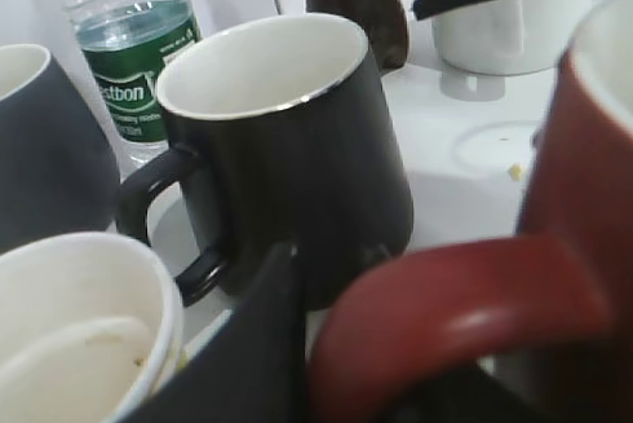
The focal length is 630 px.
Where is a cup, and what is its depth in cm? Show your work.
Position in the image: (282, 153)
Opposite edges: (118, 209), (394, 136)
Size in pixels = sqrt((394 - 118)^2 + (209 - 136)^2) = 285 px
True size ≈ 9.8 cm
Distance = focal length * true size / size in pixels = 630 * 9.8 / 285 = 21.7 cm
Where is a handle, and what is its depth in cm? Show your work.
Position in the image: (434, 311)
Opposite edges: (309, 384), (578, 260)
Size in pixels = sqrt((578 - 309)^2 + (384 - 260)^2) = 296 px
True size ≈ 3.5 cm
Distance = focal length * true size / size in pixels = 630 * 3.5 / 296 = 7.4 cm
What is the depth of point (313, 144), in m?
0.201
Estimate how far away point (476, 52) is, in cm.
33.2
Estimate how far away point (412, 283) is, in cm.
7.2
